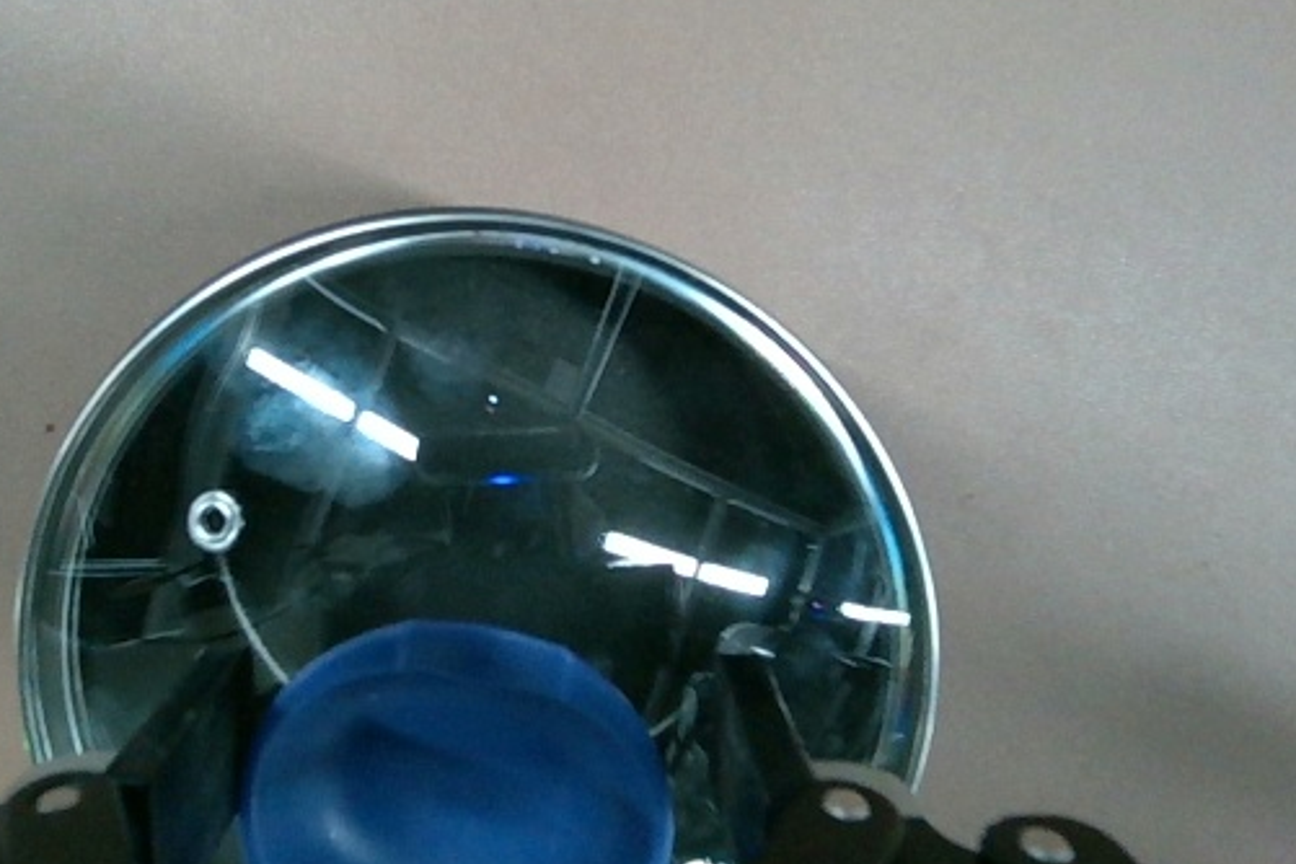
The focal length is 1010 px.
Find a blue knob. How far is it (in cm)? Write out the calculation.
Location: (461, 766)
Opposite edges: (244, 790), (671, 790)
Span in pixels = 671 - 244 = 427 px
True span ~ 6.0 cm
Distance = focal length * true span / span in pixels = 1010 * 6.0 / 427 = 14.2 cm
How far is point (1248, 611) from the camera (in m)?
0.268
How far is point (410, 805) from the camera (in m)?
0.140
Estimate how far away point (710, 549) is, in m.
0.204
